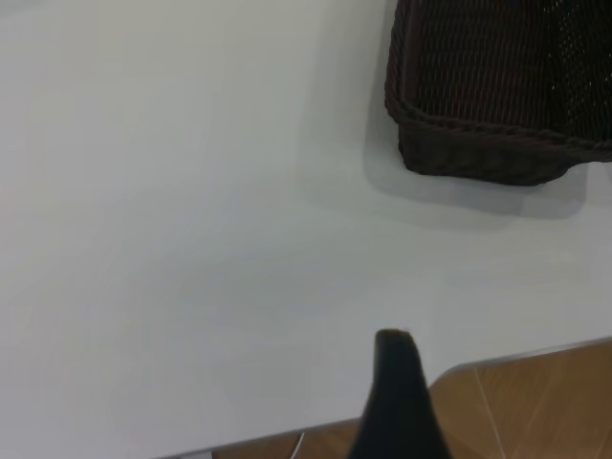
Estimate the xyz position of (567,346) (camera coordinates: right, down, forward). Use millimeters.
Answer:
(211, 91, 489)

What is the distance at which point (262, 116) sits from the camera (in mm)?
585

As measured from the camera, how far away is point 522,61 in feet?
2.007

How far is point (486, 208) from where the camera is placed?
1.779 feet

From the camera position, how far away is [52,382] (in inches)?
18.41

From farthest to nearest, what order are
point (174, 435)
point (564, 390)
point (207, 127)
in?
1. point (564, 390)
2. point (207, 127)
3. point (174, 435)

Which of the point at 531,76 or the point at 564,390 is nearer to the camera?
the point at 531,76

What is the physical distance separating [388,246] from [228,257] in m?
0.143

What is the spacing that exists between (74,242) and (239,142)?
0.177m

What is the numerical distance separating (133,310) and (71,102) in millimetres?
234

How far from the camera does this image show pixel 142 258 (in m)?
0.515

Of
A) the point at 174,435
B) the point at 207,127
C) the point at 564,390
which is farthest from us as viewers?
the point at 564,390

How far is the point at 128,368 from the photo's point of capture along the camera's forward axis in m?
0.473

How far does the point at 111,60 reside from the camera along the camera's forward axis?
61.2 centimetres

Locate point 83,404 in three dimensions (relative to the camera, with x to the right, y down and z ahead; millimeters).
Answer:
(-178, 131, 461)

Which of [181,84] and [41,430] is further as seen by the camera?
[181,84]

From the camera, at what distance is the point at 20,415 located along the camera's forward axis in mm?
456

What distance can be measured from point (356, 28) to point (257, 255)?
287 mm

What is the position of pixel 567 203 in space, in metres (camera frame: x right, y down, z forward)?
(0.236, -0.031, 0.547)

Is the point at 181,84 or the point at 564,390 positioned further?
the point at 564,390

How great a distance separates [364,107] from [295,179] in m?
0.109

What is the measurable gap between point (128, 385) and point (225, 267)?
12.3cm

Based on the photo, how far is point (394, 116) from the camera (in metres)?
0.480
